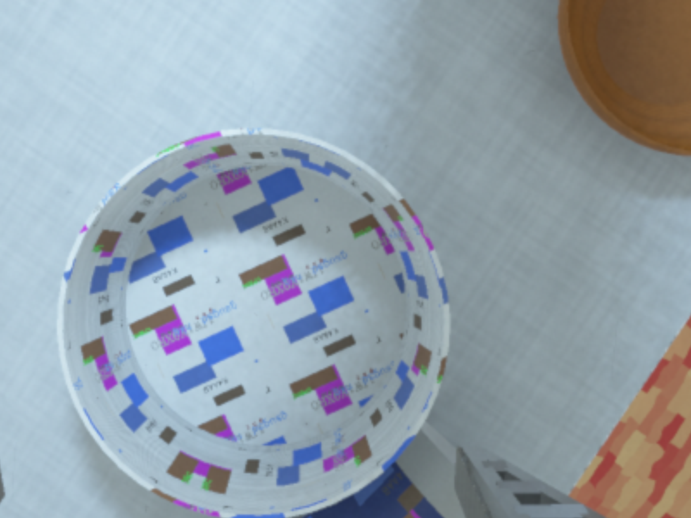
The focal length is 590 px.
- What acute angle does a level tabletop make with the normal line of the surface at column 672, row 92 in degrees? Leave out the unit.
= 90
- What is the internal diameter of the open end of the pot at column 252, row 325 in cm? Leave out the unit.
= 12.8
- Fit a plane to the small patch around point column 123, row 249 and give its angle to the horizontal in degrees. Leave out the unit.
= 88
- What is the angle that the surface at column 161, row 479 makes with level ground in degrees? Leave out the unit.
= 88
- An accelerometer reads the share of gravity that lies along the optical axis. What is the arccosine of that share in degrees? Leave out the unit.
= 4
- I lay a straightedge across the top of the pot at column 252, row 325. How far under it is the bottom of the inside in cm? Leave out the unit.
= 6.5
